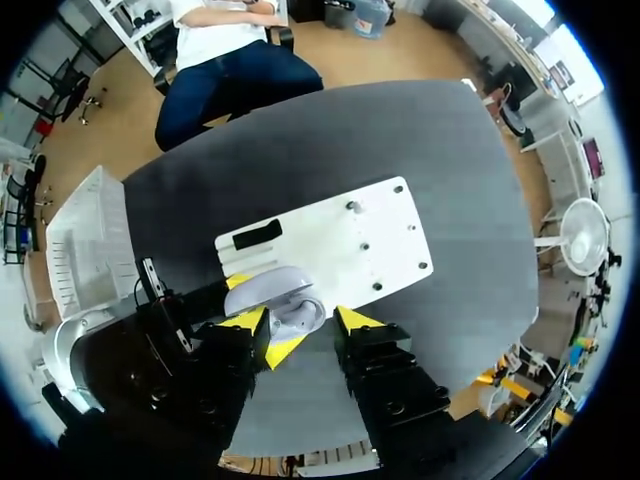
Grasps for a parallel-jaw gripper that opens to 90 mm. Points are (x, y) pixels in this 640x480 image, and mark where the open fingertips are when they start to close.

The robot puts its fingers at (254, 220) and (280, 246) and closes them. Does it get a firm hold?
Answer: Yes

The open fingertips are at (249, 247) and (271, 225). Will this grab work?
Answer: No

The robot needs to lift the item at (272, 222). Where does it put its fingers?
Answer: [[254, 221], [265, 251]]

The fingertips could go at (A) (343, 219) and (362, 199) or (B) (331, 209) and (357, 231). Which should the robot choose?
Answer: A

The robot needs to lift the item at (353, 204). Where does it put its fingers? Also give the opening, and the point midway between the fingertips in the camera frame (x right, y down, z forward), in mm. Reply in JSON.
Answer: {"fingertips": [[344, 215], [360, 201]], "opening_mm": 31, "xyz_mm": [61, -34, 286]}

